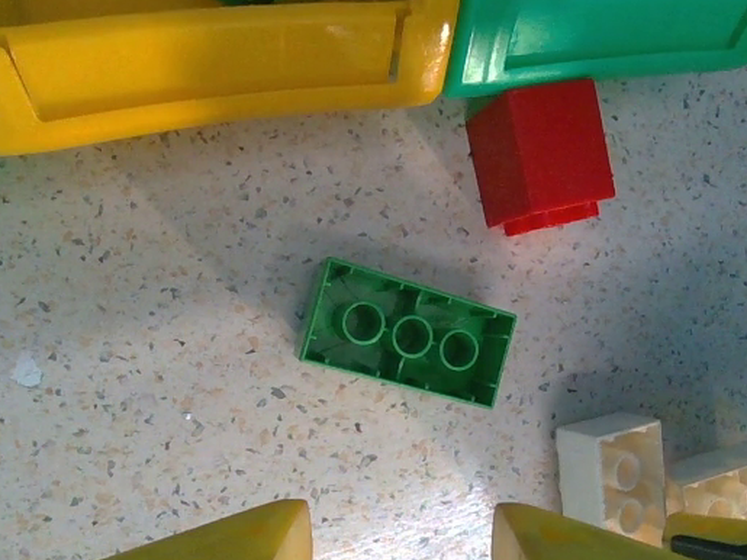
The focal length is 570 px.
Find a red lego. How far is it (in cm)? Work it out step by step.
Location: (540, 153)
Endpoints: (526, 87), (554, 225)
Size in pixels = sqrt((554 - 526)^2 + (225 - 87)^2) = 141 px
True size ≈ 4.3 cm
Distance = focal length * true size / size in pixels = 570 * 4.3 / 141 = 17.4 cm
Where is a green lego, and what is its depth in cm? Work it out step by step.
Location: (385, 327)
Endpoints: (395, 381), (419, 286)
Size in pixels = sqrt((419 - 395)^2 + (381 - 286)^2) = 98 px
True size ≈ 3.1 cm
Distance = focal length * true size / size in pixels = 570 * 3.1 / 98 = 18.0 cm
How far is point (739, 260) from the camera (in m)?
0.235
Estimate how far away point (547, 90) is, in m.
0.173
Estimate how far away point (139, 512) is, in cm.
17.3
